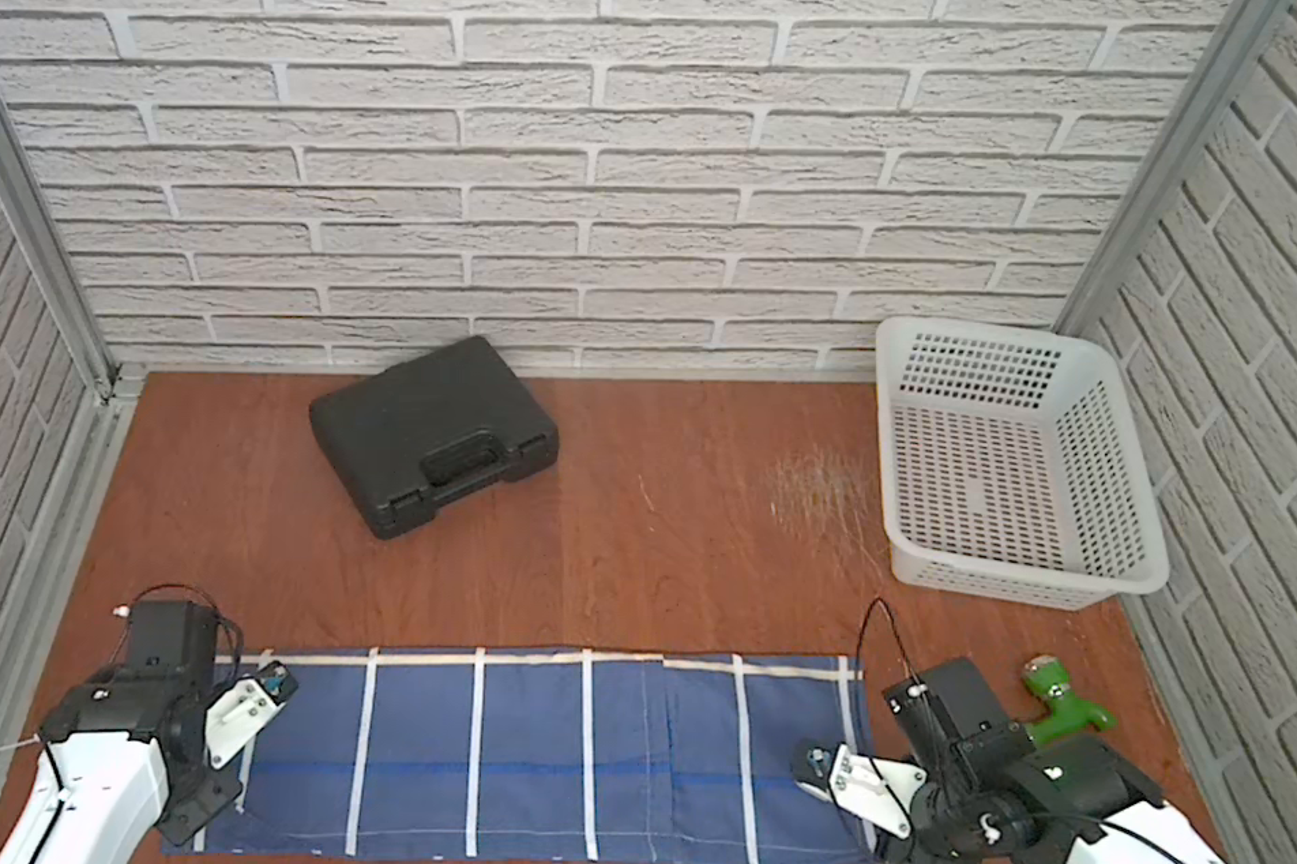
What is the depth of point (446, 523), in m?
1.089
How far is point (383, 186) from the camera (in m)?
1.067
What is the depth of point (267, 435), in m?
1.168
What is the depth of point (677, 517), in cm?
109.8
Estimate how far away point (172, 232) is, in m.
1.110
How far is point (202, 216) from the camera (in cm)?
109.3
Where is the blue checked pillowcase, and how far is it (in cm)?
(510, 754), 92.2 cm
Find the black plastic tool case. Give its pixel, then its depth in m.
(428, 429), 1.132 m
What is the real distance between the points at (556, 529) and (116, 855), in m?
0.637
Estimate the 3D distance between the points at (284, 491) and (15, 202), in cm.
41.2
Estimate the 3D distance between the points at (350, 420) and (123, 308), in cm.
32.2
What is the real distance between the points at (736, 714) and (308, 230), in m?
0.691
